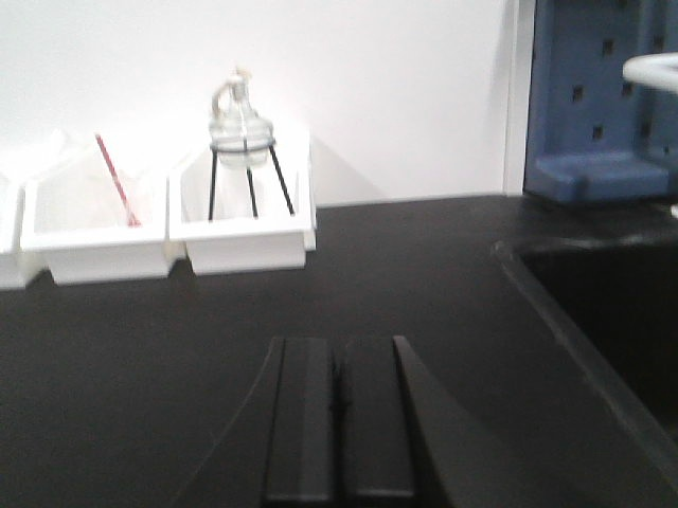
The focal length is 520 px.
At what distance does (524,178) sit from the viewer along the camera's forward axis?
79.6 centimetres

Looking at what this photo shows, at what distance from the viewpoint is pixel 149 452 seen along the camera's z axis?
1.185 ft

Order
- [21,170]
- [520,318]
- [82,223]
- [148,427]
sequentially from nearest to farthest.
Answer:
[148,427] → [520,318] → [82,223] → [21,170]

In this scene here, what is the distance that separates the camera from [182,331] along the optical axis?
494 millimetres

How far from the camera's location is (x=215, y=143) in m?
0.624

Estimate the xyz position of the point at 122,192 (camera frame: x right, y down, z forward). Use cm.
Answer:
(-26.8, -5.5, 65.6)

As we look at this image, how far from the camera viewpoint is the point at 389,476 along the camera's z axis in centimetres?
7.5

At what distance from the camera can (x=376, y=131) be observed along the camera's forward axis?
77.4cm

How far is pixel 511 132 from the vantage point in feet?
2.560

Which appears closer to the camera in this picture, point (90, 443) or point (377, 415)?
point (377, 415)

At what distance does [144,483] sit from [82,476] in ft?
0.145

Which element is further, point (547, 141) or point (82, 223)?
point (547, 141)

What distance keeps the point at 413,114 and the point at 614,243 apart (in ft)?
1.048

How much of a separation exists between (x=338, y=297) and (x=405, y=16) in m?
0.407

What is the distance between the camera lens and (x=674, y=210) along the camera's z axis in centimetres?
68.9

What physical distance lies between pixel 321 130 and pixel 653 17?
0.478 m

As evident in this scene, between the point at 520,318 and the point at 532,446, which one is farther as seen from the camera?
the point at 520,318

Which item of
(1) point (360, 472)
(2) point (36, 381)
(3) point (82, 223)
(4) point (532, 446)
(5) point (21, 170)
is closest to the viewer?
(1) point (360, 472)

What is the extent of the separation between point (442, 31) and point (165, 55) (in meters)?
0.376

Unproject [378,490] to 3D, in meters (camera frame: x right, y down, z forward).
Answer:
(0.006, 0.035, 0.073)

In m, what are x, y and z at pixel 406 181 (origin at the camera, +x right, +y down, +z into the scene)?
(0.106, -0.085, 0.811)

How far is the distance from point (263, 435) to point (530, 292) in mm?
493

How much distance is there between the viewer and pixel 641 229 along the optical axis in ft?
2.139
